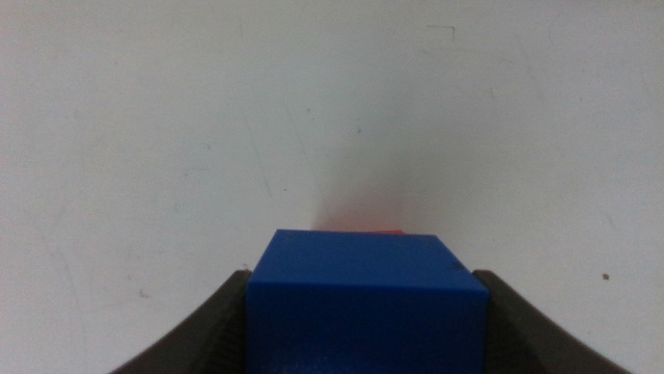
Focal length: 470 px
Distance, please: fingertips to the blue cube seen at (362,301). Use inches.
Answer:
about 0.1 in
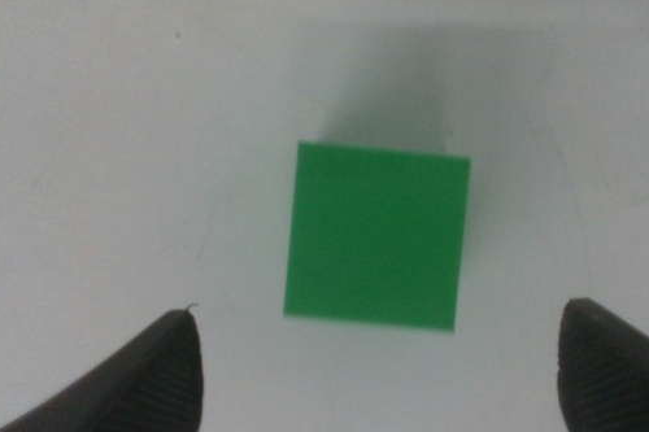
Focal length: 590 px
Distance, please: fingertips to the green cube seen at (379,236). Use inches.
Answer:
about 2.2 in
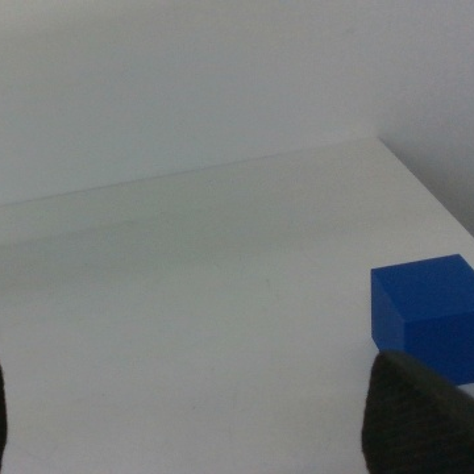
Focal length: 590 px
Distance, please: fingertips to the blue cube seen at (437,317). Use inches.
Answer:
about 8.4 in
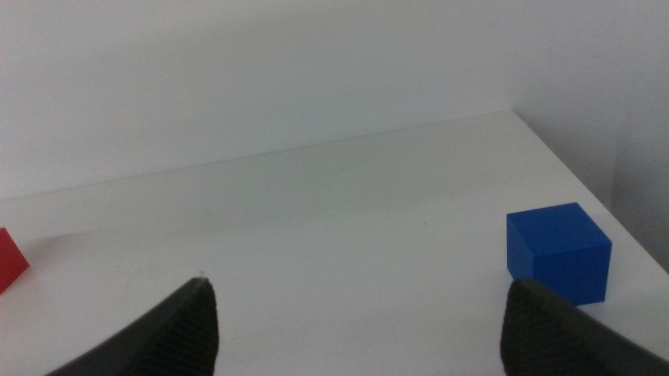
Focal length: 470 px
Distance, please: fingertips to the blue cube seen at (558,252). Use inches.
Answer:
about 8.3 in
